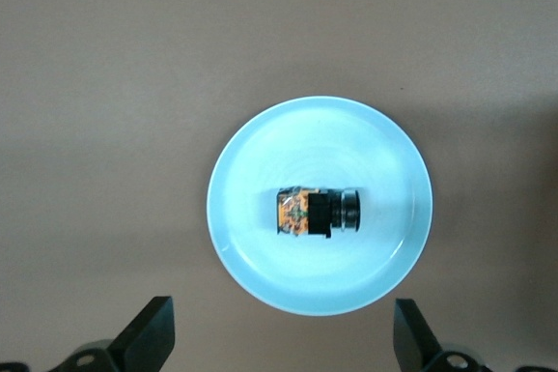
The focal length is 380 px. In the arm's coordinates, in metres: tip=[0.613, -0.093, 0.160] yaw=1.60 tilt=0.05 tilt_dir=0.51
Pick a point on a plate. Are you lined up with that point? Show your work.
Plate: at (285, 138)
Spot straight below the gripper: (290, 232)
Gap right in the picture ≈ -0.003 m
Gap up in the picture ≈ 0.074 m
Picture right, in the arm's axes = (cos(yaw), sin(yaw)) = (cos(1.60), sin(1.60)) = (-0.029, 1.000)
Picture up, in the arm's axes = (-sin(yaw), cos(yaw)) = (-1.000, -0.029)
Move = gap right · picture right + gap up · picture up = -0.003 · (-0.029, 1.000) + 0.074 · (-1.000, -0.029) = (-0.074, -0.005) m
Goal = tip + move = (0.613, -0.093) + (-0.074, -0.005) = (0.539, -0.098) m
Distance to move = √((-0.074)² + (-0.005)²) = 0.074 m
Lined up (within 0.02 m)? 0.074 ≥ 0.02, so no
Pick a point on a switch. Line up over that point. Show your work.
Switch: at (318, 213)
Spot straight below the gripper: (290, 232)
Gap right in the picture ≈ 0.021 m
Gap up in the picture ≈ 0.016 m
Picture right, in the arm's axes = (cos(yaw), sin(yaw)) = (cos(1.60), sin(1.60)) = (-0.029, 1.000)
Picture up, in the arm's axes = (-sin(yaw), cos(yaw)) = (-1.000, -0.029)
Move = gap right · picture right + gap up · picture up = 0.021 · (-0.029, 1.000) + 0.016 · (-1.000, -0.029) = (-0.017, 0.021) m
Goal = tip + move = (0.613, -0.093) + (-0.017, 0.021) = (0.596, -0.072) m
Distance to move = √((-0.017)² + 0.021²) = 0.027 m
Lined up before the move (within 0.02 m)? 0.027 ≥ 0.02, so no
